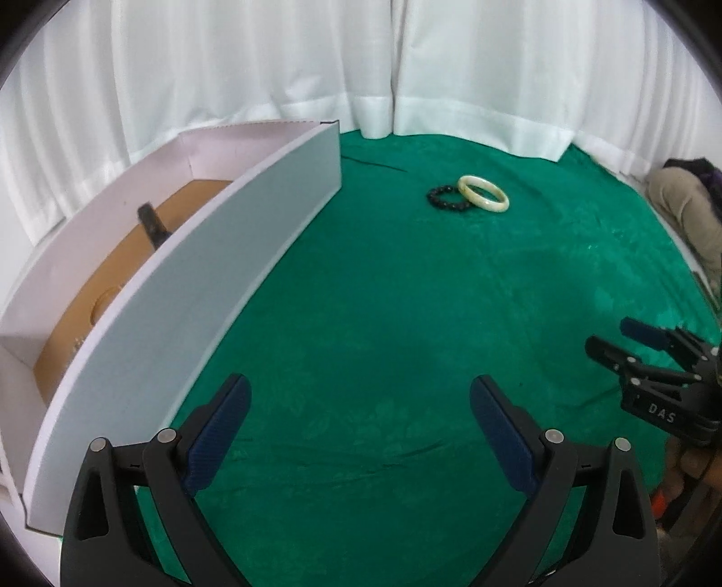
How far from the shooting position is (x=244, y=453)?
154 mm

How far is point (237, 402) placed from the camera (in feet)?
0.308

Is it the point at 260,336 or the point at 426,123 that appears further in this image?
the point at 426,123

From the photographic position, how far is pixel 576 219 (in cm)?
31.8

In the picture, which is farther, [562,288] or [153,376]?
[562,288]

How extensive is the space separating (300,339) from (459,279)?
15.4cm

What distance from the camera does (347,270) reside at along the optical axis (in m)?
0.262

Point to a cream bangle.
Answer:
(484, 193)

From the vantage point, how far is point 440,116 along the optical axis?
486 millimetres

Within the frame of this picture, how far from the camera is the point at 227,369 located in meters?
0.195

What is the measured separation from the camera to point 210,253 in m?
0.178

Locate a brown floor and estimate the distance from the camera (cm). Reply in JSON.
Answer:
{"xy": [135, 253], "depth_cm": 29.7}

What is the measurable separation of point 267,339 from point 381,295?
4.09 inches

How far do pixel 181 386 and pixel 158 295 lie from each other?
3.09 inches

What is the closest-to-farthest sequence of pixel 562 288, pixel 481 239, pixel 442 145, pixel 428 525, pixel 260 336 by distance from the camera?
pixel 428 525, pixel 260 336, pixel 562 288, pixel 481 239, pixel 442 145

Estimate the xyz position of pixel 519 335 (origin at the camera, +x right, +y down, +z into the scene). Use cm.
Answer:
(13.6, 3.2, 20.8)

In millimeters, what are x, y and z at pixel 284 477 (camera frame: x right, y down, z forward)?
(-47, 113, 145)

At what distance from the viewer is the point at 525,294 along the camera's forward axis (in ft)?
0.771

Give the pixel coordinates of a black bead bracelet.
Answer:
(447, 197)

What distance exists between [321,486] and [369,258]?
0.674ft
